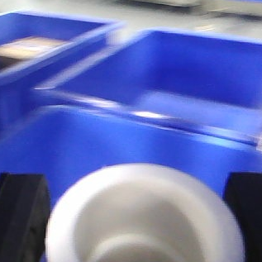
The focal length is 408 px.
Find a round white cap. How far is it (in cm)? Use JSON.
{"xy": [143, 228], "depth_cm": 11.3}
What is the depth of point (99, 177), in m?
0.115
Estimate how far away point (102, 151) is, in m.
0.565
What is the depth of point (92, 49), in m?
0.932
